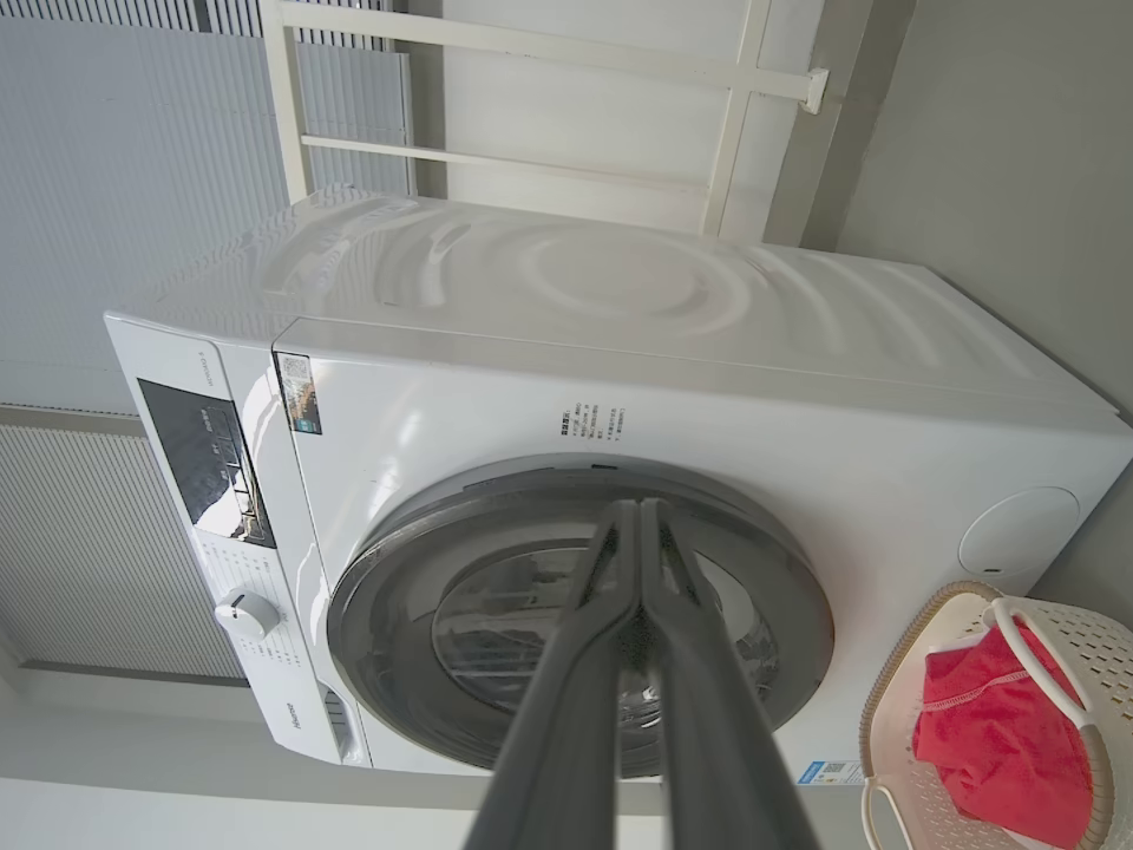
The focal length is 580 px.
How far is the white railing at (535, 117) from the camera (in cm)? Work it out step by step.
True size ≈ 78.3 cm
Edge pixels: (276, 117), (745, 117)
Size in the image = 745 − 276 = 469 px
Depth = focal length × true size / size in the image = 580 × 78.3 / 469 = 96.8 cm
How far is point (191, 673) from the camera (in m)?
1.79
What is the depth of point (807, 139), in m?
0.99
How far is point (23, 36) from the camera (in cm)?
92.6
